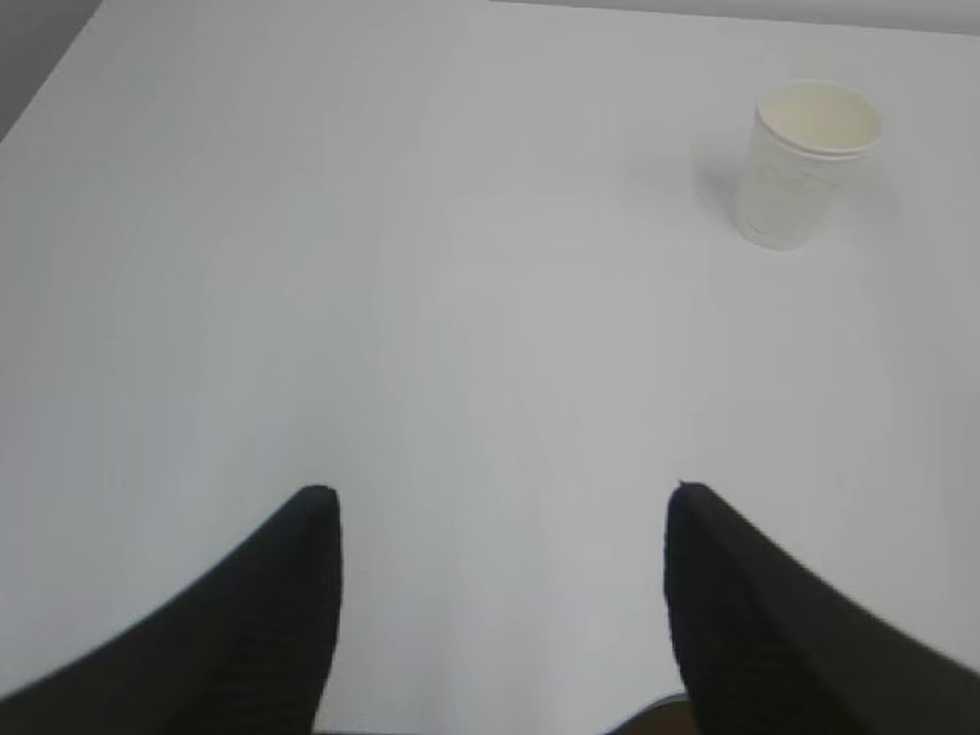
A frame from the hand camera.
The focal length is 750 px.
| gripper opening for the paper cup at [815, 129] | 6 centimeters |
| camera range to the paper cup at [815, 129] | 47 centimeters |
